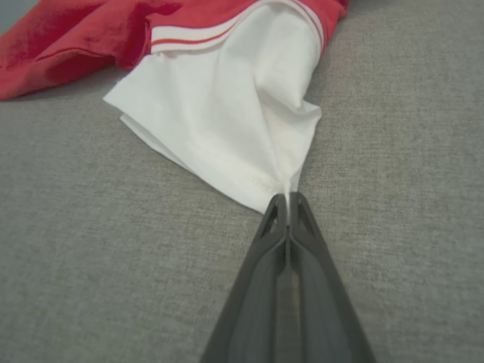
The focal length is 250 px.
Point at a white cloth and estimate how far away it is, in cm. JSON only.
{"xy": [208, 99], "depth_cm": 12.2}
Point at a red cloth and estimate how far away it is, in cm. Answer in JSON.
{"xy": [76, 36], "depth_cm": 15.0}
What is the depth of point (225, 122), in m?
0.114
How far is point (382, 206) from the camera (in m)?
0.095
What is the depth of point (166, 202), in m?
0.110
